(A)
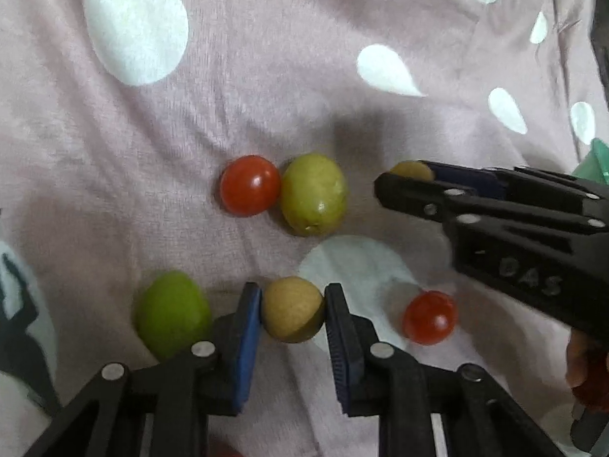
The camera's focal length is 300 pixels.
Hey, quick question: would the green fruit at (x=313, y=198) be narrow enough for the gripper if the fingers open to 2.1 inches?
yes
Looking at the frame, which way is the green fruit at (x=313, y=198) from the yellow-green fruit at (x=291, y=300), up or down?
up
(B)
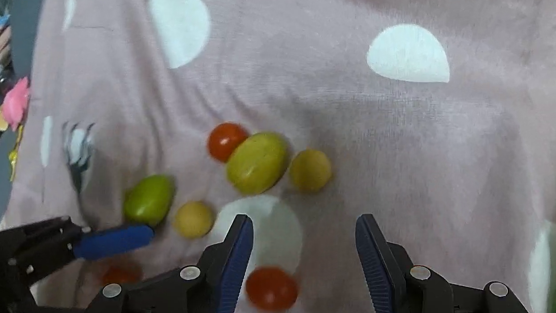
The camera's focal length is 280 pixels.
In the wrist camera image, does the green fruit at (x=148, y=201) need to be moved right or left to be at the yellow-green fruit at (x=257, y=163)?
right
